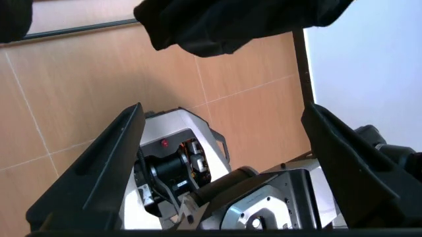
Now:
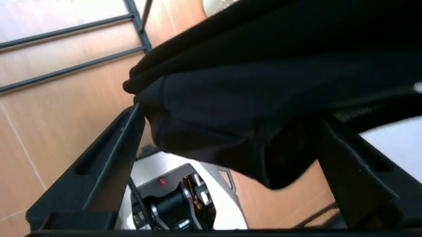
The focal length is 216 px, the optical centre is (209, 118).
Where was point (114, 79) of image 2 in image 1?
[120, 43]
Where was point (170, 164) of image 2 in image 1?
[172, 127]
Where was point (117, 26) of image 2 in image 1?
out of view
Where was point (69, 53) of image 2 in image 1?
[78, 13]
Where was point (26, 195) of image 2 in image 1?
[25, 148]
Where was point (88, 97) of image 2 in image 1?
[94, 58]
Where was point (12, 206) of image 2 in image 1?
[11, 157]
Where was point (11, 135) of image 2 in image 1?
[14, 87]
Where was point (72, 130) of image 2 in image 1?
[76, 89]
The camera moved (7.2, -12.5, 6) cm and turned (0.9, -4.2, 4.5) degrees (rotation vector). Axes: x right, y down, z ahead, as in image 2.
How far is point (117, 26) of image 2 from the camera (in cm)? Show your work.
Match in image 1: out of view, so can't triangulate
Depth ≈ 103.2 cm
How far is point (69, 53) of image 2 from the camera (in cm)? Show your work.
Match in image 1: (78, 13)
Lens distortion: small
Corrected for the turn = (78, 13) rotated by (-0.9, 4.2, -4.5) degrees = (92, 31)
Shift in x = 92 - 69 = 23 px
Pixels from centre = 92 - 209 = -117 px
Depth = (focal length · move right - pixels from centre · move ahead) / shift = (216 · 7.2 - (-117) · 6) / 23 = (1555.2 - (-702)) / 23 = 2257.2 / 23 = 98.1 cm
